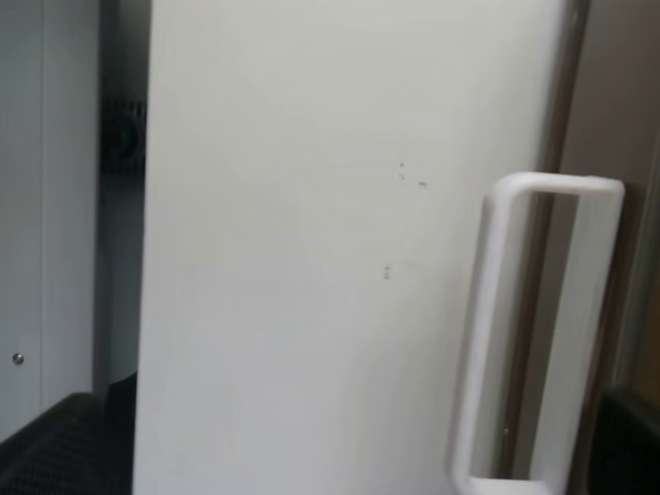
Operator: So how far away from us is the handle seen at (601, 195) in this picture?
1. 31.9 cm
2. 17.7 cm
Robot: 2
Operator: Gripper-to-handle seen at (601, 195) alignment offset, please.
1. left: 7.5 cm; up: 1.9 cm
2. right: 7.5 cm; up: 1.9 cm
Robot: 2
